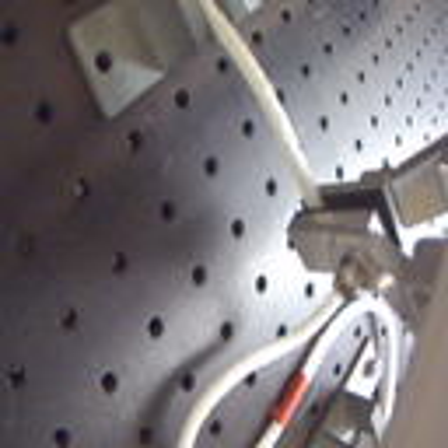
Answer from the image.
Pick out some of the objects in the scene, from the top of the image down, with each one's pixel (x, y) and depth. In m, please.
- white cable: [257, 78], 0.115 m
- white cable: [365, 306], 0.216 m

